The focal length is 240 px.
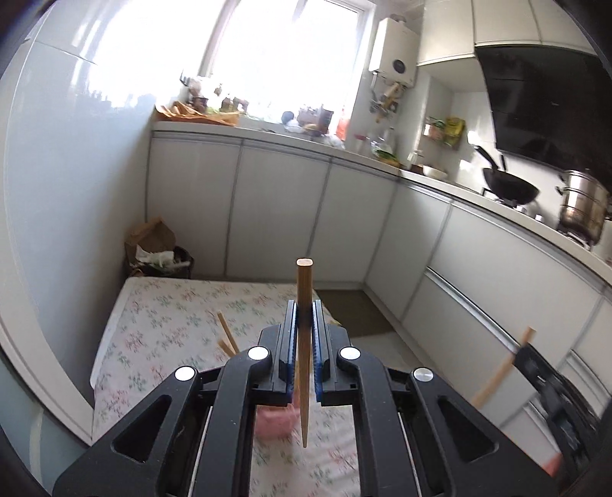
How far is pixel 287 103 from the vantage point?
138.9 centimetres

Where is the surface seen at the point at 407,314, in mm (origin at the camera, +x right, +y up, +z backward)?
(482, -300, -1019)

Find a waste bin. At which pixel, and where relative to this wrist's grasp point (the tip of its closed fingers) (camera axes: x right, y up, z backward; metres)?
[180,256], offset (-0.460, 0.013, -0.648)

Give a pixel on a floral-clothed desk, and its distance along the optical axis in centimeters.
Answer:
(161, 306), 49.8 centimeters

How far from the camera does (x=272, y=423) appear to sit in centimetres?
26.9

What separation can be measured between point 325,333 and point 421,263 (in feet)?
3.342

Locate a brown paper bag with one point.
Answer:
[151,237]

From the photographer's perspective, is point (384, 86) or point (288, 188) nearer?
point (288, 188)

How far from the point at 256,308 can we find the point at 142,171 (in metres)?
0.714

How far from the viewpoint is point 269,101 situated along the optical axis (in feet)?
4.419

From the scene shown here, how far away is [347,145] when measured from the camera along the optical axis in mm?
1507

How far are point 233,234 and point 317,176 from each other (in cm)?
45.5

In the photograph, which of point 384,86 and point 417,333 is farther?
point 384,86

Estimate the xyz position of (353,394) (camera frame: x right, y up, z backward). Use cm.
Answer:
(1.5, -4.7, -6.6)

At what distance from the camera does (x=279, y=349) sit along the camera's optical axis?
86 mm

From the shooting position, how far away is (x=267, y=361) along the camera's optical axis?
0.078 metres

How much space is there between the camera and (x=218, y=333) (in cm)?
48.9

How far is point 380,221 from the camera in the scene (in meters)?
1.224

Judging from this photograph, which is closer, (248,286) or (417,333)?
(248,286)
